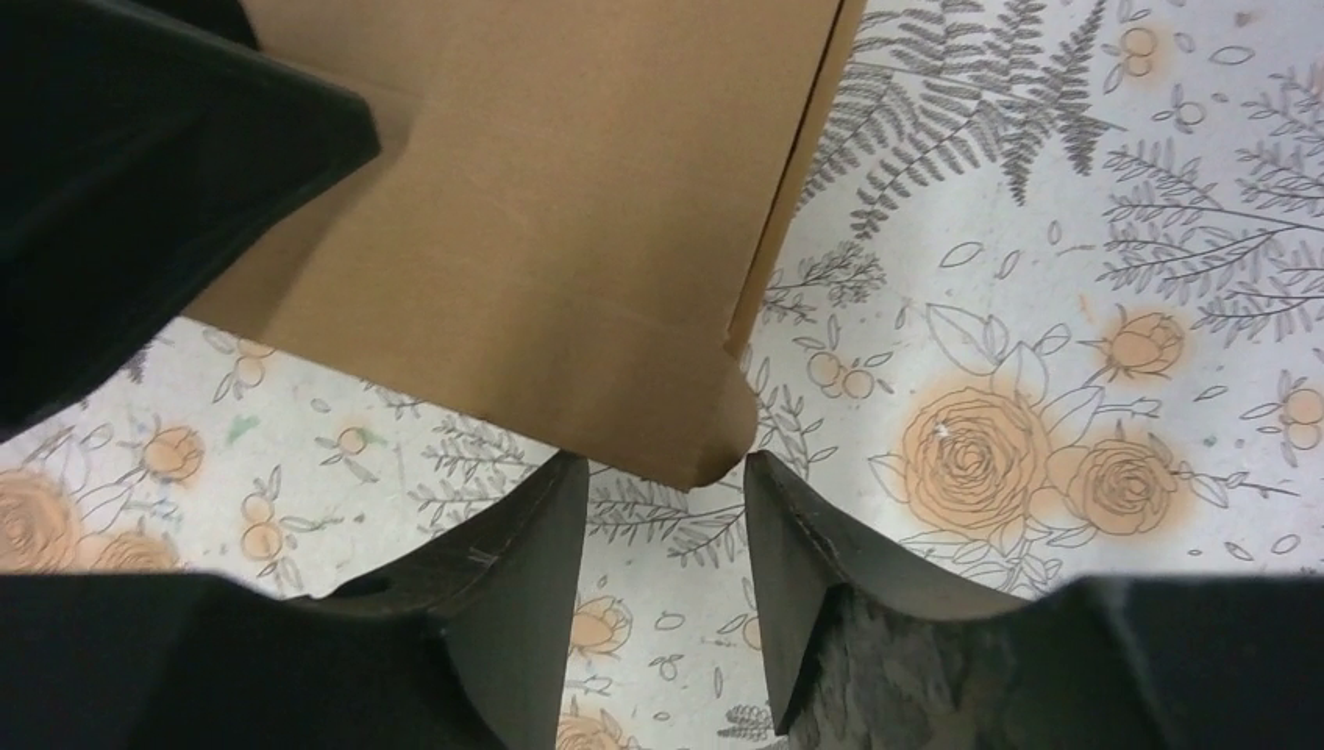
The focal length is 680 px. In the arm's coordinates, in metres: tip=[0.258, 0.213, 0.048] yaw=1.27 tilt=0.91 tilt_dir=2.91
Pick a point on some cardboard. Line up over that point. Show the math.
Cardboard: pixel (522, 274)
Where the gripper would land: (664, 465)
Error right in the picture: about -0.030 m
Error up in the picture: about 0.041 m
Picture right, in the arm's axes = (cos(yaw), sin(yaw)) = (cos(1.27), sin(1.27)) = (0.296, 0.955)
Picture up, in the arm's axes = (-sin(yaw), cos(yaw)) = (-0.955, 0.296)
Move = error right * picture right + error up * picture up = -0.030 * (0.296, 0.955) + 0.041 * (-0.955, 0.296) = (-0.048, -0.017) m
Goal = tip + move = (0.258, 0.213) + (-0.048, -0.017) = (0.210, 0.196) m
Distance to move = sqrt((-0.048)^2 + (-0.017)^2) = 0.051 m
Lined up before the move (within 0.02 m)? 0.051 >= 0.02, so no
